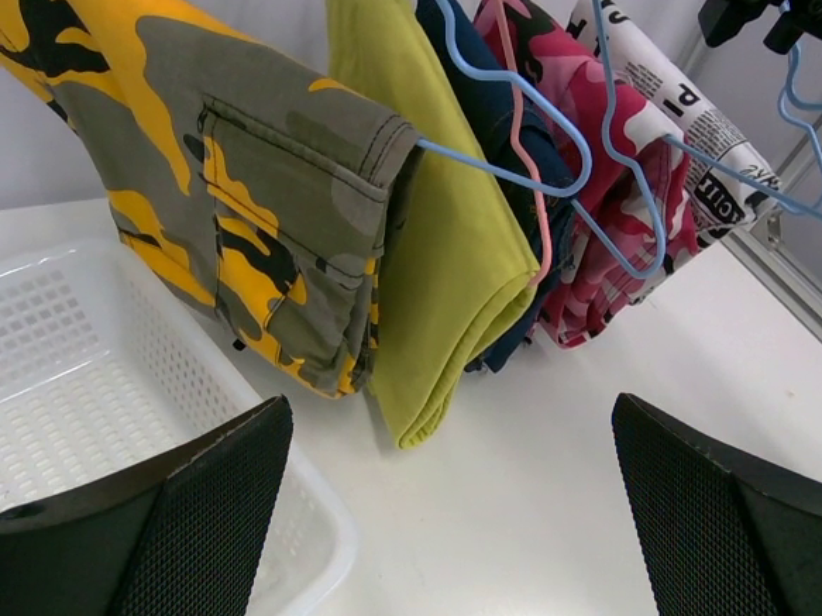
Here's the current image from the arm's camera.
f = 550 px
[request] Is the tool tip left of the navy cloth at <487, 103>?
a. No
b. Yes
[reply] b. Yes
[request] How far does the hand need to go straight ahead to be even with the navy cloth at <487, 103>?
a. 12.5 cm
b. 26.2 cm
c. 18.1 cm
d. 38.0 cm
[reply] b. 26.2 cm
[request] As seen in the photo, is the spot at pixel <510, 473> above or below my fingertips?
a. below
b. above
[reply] a. below
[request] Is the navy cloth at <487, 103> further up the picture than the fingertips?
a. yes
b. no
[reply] a. yes
